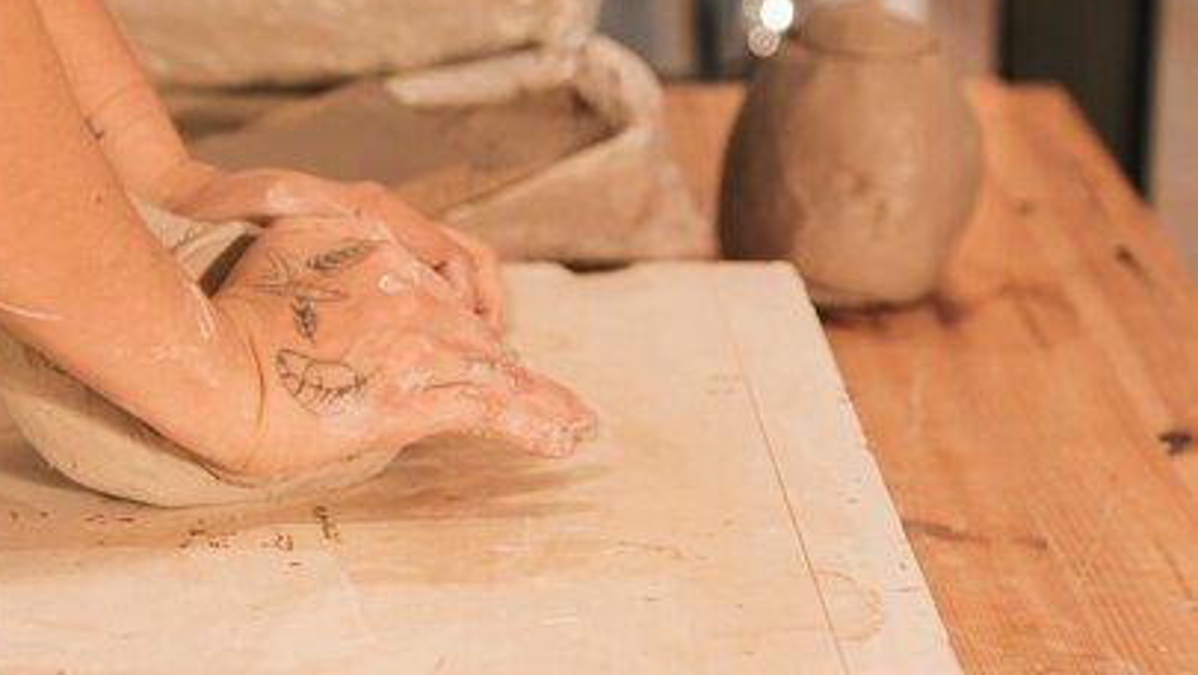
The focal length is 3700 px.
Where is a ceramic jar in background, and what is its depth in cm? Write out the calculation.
Position in the image: (853, 158)
Opposite edges: (838, 306), (865, 4)
Span in pixels = sqrt((865 - 838)^2 + (306 - 4)^2) = 303 px
Actual span ≈ 15.0 cm
Depth = focal length * actual span / span in pixels = 3700 * 15.0 / 303 = 183.2 cm
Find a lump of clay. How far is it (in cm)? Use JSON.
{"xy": [125, 436], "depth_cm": 148.1}
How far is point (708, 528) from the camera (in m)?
1.487
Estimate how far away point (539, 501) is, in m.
1.510
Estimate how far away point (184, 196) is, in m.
1.603
